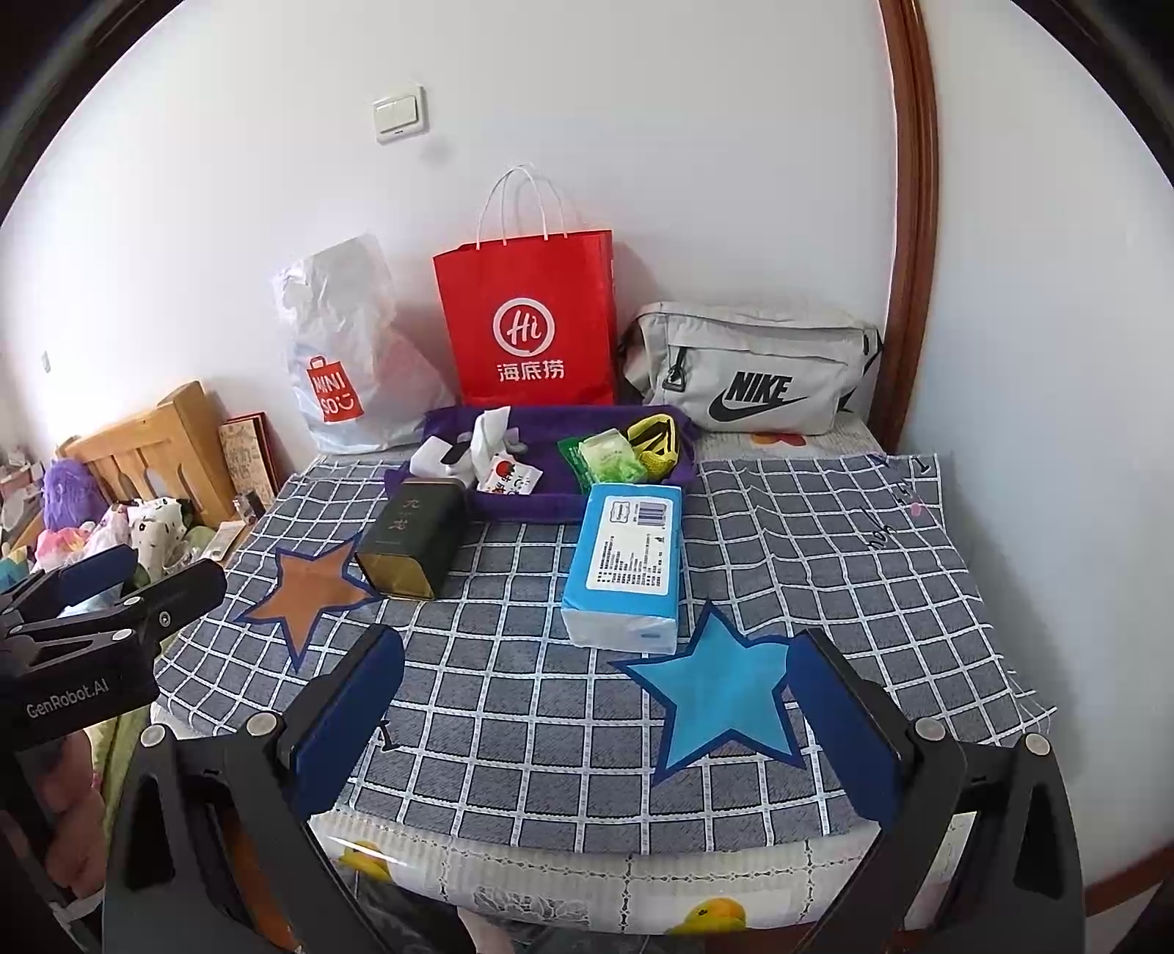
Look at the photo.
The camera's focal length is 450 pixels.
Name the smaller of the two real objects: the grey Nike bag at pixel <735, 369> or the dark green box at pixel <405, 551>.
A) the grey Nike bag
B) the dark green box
B
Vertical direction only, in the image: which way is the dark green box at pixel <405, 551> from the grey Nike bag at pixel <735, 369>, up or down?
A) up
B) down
B
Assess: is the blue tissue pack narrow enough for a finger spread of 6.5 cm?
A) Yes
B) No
B
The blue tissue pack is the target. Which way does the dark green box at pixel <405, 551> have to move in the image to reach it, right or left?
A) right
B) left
A
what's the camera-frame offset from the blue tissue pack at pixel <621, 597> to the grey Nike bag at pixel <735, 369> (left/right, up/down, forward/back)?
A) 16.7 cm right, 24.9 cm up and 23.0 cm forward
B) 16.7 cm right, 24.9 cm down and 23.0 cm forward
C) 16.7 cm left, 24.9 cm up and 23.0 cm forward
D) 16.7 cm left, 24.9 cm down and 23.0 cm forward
A
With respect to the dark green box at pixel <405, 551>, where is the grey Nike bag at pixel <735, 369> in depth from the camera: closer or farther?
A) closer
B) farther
B
